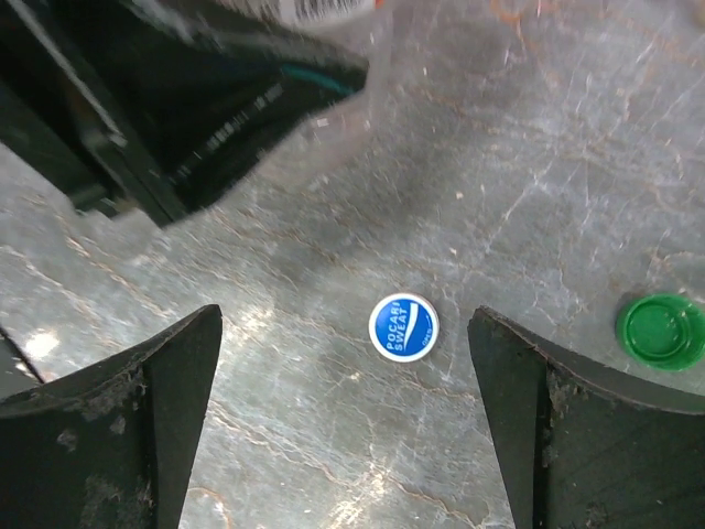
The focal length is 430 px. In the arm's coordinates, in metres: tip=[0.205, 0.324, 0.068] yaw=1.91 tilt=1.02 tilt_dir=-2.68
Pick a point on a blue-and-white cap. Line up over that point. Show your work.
Blue-and-white cap: at (402, 320)
Spot straight below the gripper: (367, 318)
Offset right in the image: about 0.017 m
Offset up in the image: about -0.001 m
Image right, in the arm's axes = (cos(yaw), sin(yaw)) = (cos(1.91), sin(1.91)) = (-0.333, 0.943)
Image up, in the arm's axes = (-sin(yaw), cos(yaw)) = (-0.943, -0.333)
Move = offset right * image right + offset up * image up = 0.017 * (-0.333, 0.943) + (-0.001) * (-0.943, -0.333) = (-0.005, 0.016) m
New position = tip + move = (0.205, 0.324) + (-0.005, 0.016) = (0.200, 0.340) m
Distance to move = sqrt((-0.005)^2 + 0.016^2) = 0.017 m
Lined up to begin with (within 0.02 m)? 0.017 < 0.02, so yes
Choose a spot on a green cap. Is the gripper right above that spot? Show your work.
Green cap: at (659, 325)
Spot straight below the gripper: (367, 318)
Offset right in the image: about 0.121 m
Offset up in the image: about -0.005 m
Image right, in the arm's axes = (cos(yaw), sin(yaw)) = (cos(1.91), sin(1.91)) = (-0.333, 0.943)
Image up, in the arm's axes = (-sin(yaw), cos(yaw)) = (-0.943, -0.333)
Move = offset right * image right + offset up * image up = 0.121 * (-0.333, 0.943) + (-0.005) * (-0.943, -0.333) = (-0.036, 0.116) m
New position = tip + move = (0.205, 0.324) + (-0.036, 0.116) = (0.169, 0.440) m
Distance to move = sqrt((-0.036)^2 + 0.116^2) = 0.121 m
Lined up (within 0.02 m)? 0.121 >= 0.02, so no
